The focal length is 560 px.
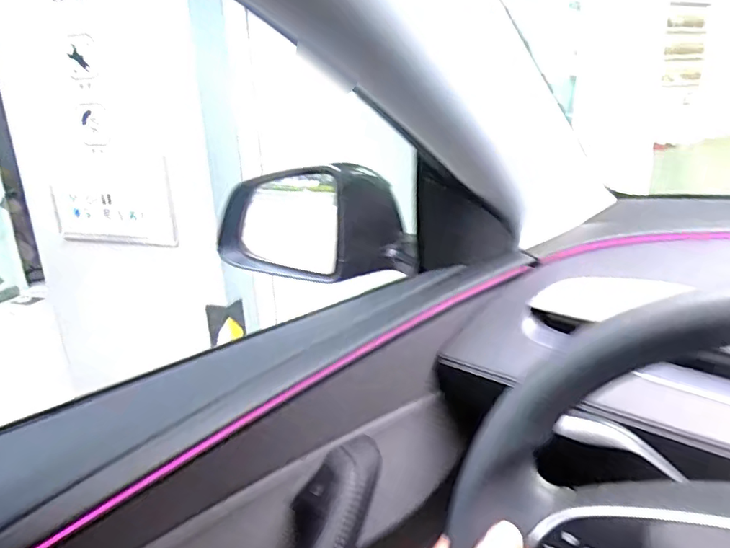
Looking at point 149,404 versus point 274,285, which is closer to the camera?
point 149,404

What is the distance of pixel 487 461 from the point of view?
0.313 m

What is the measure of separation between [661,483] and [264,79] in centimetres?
146.3

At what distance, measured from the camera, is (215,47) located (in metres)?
1.459

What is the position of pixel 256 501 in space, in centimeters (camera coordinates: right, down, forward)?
(-9.2, 19.1, 46.8)

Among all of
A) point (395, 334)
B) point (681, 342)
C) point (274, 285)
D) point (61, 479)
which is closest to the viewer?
point (681, 342)

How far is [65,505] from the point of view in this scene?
13.25 inches

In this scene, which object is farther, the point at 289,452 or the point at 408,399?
the point at 408,399

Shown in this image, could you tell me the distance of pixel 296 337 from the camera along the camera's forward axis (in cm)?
50.1

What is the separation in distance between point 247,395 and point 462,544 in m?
0.193

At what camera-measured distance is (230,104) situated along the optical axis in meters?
1.503

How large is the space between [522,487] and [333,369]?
0.672ft

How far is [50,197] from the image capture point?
5.187 feet

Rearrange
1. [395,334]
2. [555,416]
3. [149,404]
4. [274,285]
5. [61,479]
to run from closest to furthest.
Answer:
1. [555,416]
2. [61,479]
3. [149,404]
4. [395,334]
5. [274,285]

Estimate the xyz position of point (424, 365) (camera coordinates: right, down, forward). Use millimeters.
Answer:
(61, 93, 568)

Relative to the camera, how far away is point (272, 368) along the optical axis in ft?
1.509

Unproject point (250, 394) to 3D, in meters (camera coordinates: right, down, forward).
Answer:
(-0.089, 0.093, 0.431)

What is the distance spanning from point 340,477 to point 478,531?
8.01 inches

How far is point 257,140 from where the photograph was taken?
1.559 metres

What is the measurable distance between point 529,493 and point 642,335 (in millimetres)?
112

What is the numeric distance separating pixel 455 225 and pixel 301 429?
10.75 inches

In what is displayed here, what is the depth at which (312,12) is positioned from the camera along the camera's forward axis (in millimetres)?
315

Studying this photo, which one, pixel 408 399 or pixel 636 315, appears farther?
pixel 408 399
